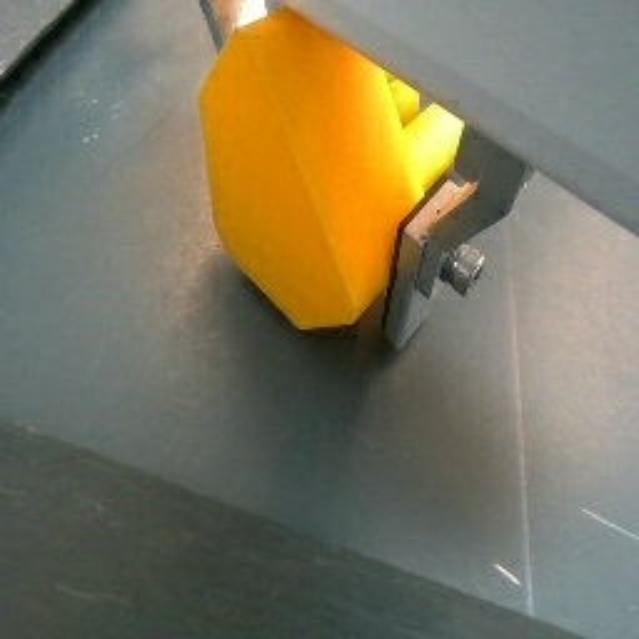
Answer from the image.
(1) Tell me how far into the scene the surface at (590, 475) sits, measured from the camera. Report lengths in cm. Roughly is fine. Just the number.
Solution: 12
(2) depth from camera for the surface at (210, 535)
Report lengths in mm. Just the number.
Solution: 93
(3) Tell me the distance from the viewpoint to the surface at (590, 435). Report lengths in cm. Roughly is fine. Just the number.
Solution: 12
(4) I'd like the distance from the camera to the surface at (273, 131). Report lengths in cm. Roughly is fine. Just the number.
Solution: 11
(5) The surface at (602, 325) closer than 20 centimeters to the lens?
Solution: Yes
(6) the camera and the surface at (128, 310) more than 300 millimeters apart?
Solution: No
